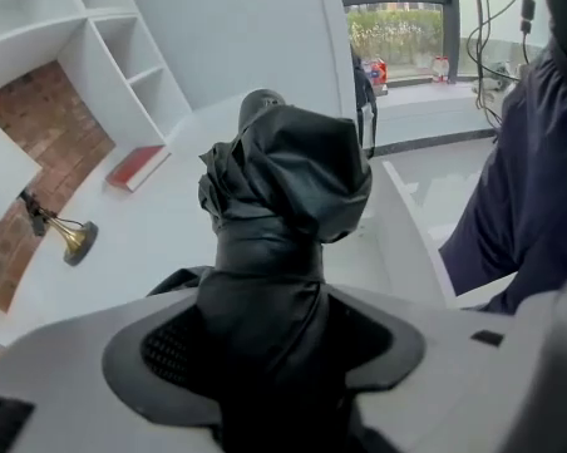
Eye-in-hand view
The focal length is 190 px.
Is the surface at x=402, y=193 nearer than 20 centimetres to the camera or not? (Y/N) N
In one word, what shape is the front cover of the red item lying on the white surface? Rectangular
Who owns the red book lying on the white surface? I can't tell from the photo who owns it.
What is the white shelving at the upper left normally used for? Storing or displaying things.
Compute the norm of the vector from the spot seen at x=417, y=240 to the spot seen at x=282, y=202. Estimated: 22.3 centimetres.
